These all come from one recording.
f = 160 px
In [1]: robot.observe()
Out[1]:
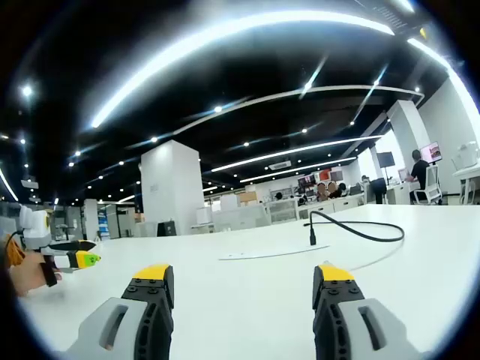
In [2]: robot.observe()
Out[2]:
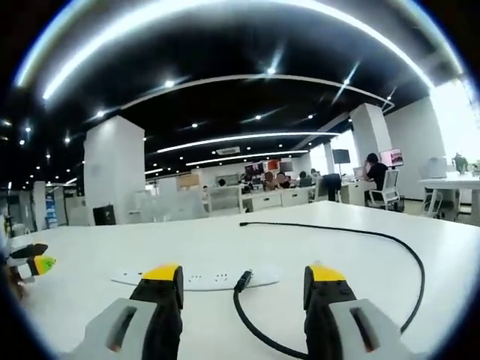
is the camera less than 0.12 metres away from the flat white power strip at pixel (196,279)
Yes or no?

No.

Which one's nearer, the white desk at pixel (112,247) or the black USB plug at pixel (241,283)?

black USB plug

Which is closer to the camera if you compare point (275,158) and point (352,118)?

point (352,118)

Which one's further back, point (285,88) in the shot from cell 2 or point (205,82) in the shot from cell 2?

point (285,88) in the shot from cell 2

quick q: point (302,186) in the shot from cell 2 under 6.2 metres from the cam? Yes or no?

Yes.

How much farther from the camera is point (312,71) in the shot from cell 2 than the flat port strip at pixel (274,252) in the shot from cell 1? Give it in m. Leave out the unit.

1.78

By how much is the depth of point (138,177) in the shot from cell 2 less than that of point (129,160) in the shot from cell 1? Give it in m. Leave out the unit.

0.87

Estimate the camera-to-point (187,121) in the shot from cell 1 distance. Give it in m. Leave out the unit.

3.06

